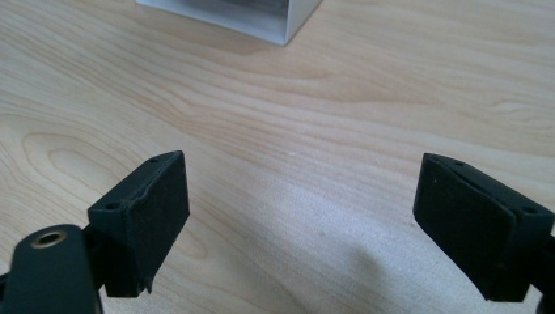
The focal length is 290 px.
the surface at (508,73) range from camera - 7.2 inches
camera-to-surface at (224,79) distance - 7.1 inches
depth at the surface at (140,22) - 8.5 inches
